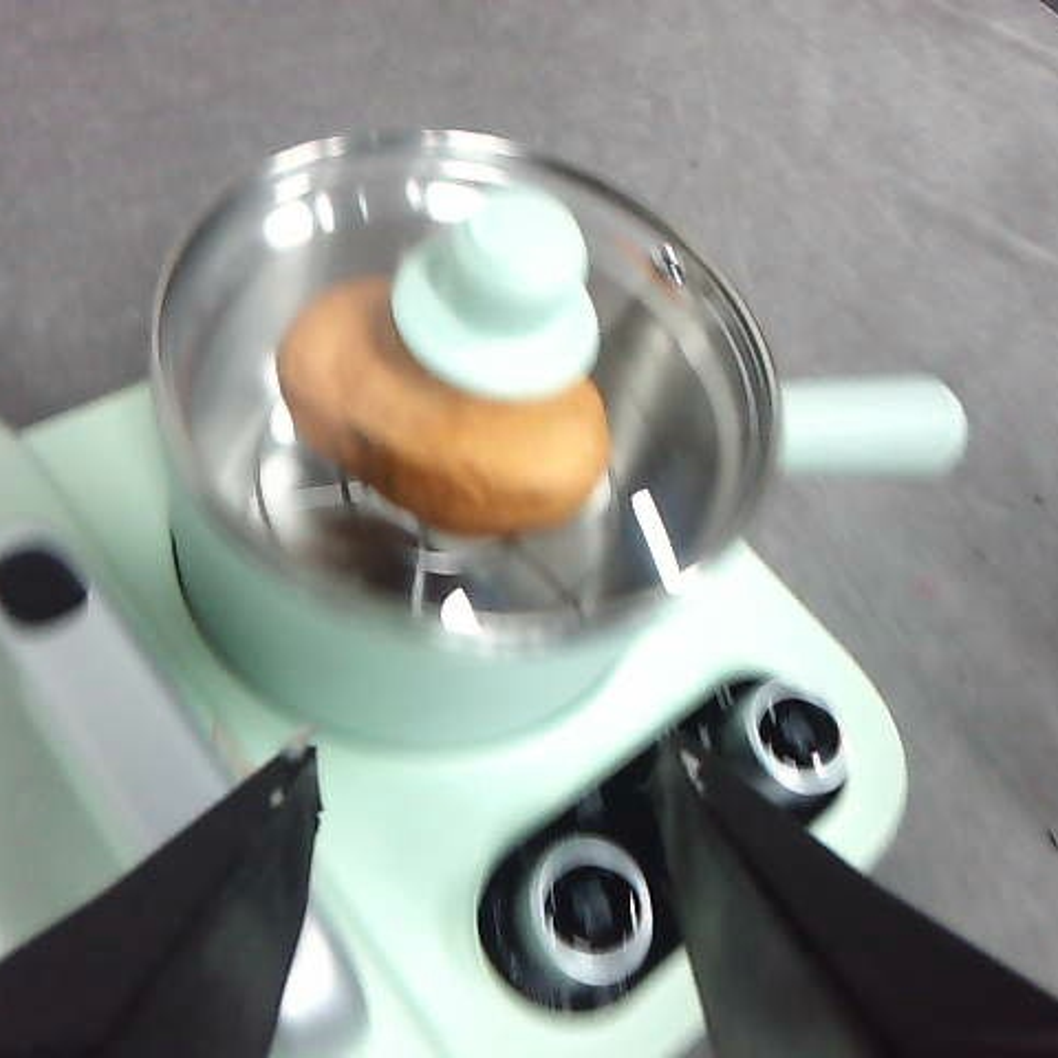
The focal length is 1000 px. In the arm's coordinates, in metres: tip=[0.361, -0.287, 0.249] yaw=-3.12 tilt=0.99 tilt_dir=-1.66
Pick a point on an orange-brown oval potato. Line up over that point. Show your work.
Orange-brown oval potato: at (477, 463)
Where the gripper would land: (394, 1004)
Error right in the image ≈ 0.008 m
Error up in the image ≈ 0.110 m
Image right, in the arm's axes = (cos(yaw), sin(yaw)) = (cos(-3.12), sin(-3.12)) = (-1.000, -0.022)
Image up, in the arm's axes = (-sin(yaw), cos(yaw)) = (0.022, -1.000)
Move = error right × image right + error up × image up = 0.008 × (-1.000, -0.022) + 0.110 × (0.022, -1.000) = (-0.006, -0.110) m
New position = tip + move = (0.361, -0.287) + (-0.006, -0.110) = (0.355, -0.397) m
Length of the move = √((-0.006)² + (-0.110)²) = 0.110 m
Lined up to begin with (within 0.02 m)? 0.110 ≥ 0.02, so no
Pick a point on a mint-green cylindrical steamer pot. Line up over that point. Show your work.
Mint-green cylindrical steamer pot: at (373, 627)
Where the gripper would land: (394, 1004)
Error right in the image ≈ -0.014 m
Error up in the image ≈ 0.062 m
Image right, in the arm's axes = (cos(yaw), sin(yaw)) = (cos(-3.12), sin(-3.12)) = (-1.000, -0.022)
Image up, in the arm's axes = (-sin(yaw), cos(yaw)) = (0.022, -1.000)
Move = error right × image right + error up × image up = -0.014 × (-1.000, -0.022) + 0.062 × (0.022, -1.000) = (0.015, -0.062) m
New position = tip + move = (0.361, -0.287) + (0.015, -0.062) = (0.376, -0.349) m
Length of the move = √(0.015² + (-0.062)²) = 0.064 m
Lined up to begin with (within 0.02 m)? 0.064 ≥ 0.02, so no
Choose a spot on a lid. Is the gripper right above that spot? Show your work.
Lid: at (349, 208)
Where the gripper would land: (394, 1004)
Error right in the image ≈ -0.030 m
Error up in the image ≈ 0.191 m
Image right, in the arm's axes = (cos(yaw), sin(yaw)) = (cos(-3.12), sin(-3.12)) = (-1.000, -0.022)
Image up, in the arm's axes = (-sin(yaw), cos(yaw)) = (0.022, -1.000)
Move = error right × image right + error up × image up = -0.030 × (-1.000, -0.022) + 0.191 × (0.022, -1.000) = (0.034, -0.190) m
New position = tip + move = (0.361, -0.287) + (0.034, -0.190) = (0.395, -0.477) m
Length of the move = √(0.034² + (-0.190)²) = 0.193 m
Lined up (within 0.02 m)? 0.193 ≥ 0.02, so no
